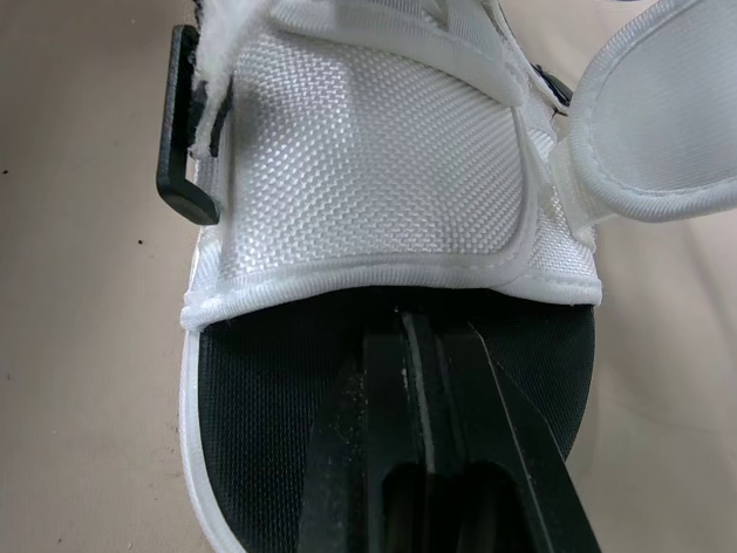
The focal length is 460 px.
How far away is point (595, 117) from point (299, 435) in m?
0.095

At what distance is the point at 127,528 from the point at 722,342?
20.1 cm

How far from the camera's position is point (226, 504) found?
0.258ft

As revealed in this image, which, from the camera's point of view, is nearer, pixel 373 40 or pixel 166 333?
pixel 373 40

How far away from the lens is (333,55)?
86 mm

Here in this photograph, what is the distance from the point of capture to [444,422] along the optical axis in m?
0.060

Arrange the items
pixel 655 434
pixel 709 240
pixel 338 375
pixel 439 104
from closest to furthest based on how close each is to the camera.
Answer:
pixel 338 375 → pixel 439 104 → pixel 655 434 → pixel 709 240

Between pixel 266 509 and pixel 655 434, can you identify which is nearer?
pixel 266 509

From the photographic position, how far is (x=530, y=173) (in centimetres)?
10.6

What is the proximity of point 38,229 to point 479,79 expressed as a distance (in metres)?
0.119

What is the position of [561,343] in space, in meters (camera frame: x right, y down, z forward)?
(0.045, 0.016, 0.106)

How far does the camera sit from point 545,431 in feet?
0.202

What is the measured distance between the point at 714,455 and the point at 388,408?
141 millimetres

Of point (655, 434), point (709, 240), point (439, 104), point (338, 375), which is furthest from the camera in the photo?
point (709, 240)

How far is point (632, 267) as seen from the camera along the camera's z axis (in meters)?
0.178

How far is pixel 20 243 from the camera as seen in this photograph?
0.386ft

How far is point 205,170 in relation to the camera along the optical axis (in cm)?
8.1

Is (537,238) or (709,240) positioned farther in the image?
(709,240)

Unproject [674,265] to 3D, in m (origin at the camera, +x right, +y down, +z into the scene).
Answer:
(0.126, -0.005, 0.186)

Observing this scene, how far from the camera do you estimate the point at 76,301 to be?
0.114 meters

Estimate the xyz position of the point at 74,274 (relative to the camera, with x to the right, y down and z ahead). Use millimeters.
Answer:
(-76, 0, 117)

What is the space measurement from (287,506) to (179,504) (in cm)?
3.3

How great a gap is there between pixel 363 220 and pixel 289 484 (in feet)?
0.158
